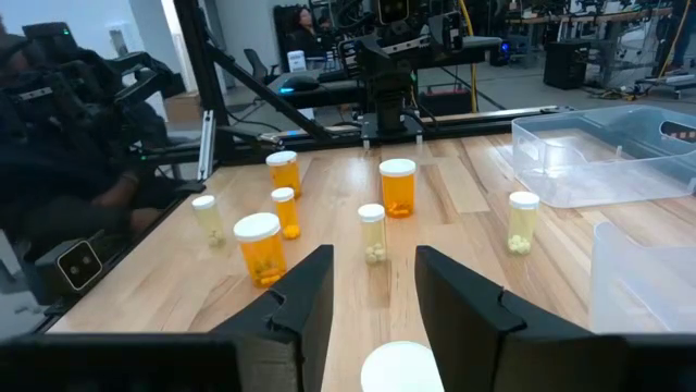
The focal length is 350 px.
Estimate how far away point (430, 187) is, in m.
0.530
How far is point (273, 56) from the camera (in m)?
5.007
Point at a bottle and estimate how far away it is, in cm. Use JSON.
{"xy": [371, 212], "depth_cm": 35.0}
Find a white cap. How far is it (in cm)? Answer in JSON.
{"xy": [257, 227], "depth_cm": 34.2}
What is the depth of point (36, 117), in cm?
61.8
